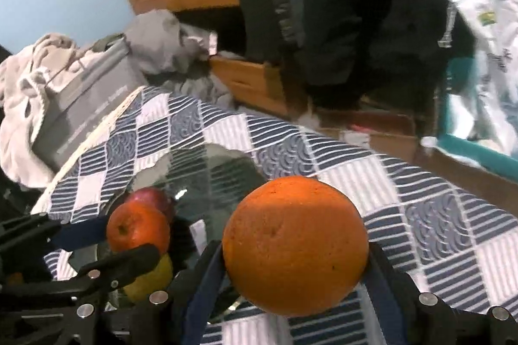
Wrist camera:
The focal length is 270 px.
Ignore everything else; how wide is the orange at [295, 239]? (in cm) Round it. Answer: Around 6 cm across.
Which is closest to the camera between the orange at [295, 239] and the yellow fruit at [154, 280]? Answer: The orange, by the look of it.
